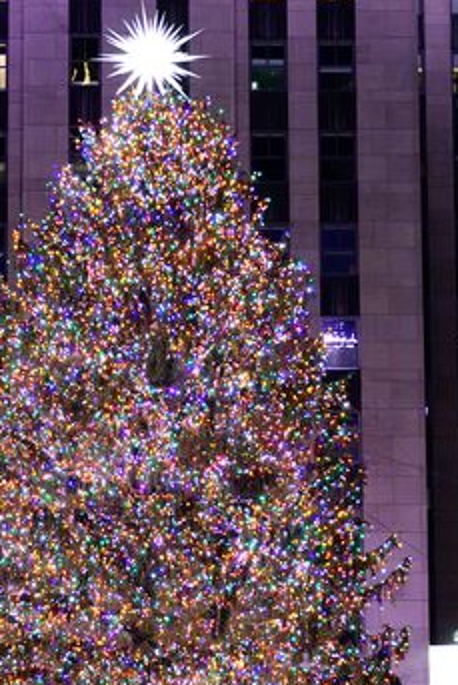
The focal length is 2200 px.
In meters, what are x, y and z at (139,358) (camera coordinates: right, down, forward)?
(-2.22, 0.39, 54.38)

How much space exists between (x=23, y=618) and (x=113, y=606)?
2279 millimetres

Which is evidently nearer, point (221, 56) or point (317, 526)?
point (317, 526)

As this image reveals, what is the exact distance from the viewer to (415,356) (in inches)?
3085

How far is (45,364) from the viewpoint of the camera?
2151 inches

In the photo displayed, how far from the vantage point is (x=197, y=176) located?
56.6m

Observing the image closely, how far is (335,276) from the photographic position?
78.8 m

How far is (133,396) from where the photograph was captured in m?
53.5

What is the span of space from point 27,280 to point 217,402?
634cm

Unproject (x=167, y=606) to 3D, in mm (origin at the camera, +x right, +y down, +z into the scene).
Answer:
(-1467, 6268, 52053)

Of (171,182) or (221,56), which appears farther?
(221,56)

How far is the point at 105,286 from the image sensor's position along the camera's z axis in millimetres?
55178

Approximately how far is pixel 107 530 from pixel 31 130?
29.1 metres

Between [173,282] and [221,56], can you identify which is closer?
[173,282]

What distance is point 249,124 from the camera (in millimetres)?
79772

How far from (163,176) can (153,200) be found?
0.69 meters

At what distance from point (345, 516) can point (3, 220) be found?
27995mm

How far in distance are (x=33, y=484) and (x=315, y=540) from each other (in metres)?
7.03

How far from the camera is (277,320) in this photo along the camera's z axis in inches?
2194

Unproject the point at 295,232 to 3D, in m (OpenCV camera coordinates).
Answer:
(2.35, -3.92, 78.96)

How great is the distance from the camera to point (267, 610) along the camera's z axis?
173ft
